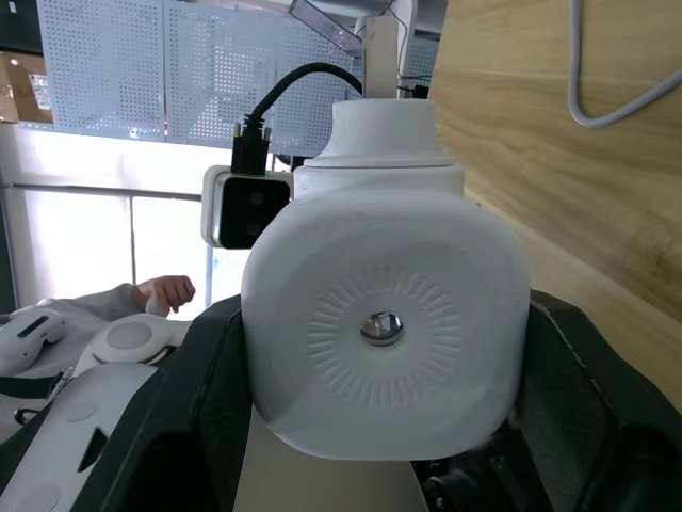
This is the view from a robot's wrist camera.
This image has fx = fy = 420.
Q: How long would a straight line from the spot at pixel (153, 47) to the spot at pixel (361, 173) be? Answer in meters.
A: The distance of the spot at pixel (153, 47) from the spot at pixel (361, 173) is about 1.560 meters.
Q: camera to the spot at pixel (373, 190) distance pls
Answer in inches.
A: In this image, the depth of the spot at pixel (373, 190) is roughly 3.2 inches.
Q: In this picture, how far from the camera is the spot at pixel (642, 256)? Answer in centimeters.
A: The estimated depth of the spot at pixel (642, 256) from the camera is 29.9 centimeters.
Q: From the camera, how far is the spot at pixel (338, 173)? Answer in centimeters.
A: The distance from the camera to the spot at pixel (338, 173) is 8.3 centimeters.
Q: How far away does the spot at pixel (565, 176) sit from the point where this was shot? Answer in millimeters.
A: Along the camera's viewing axis, the spot at pixel (565, 176) is 377 millimeters out.
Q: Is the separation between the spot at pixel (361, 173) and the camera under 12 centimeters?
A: yep
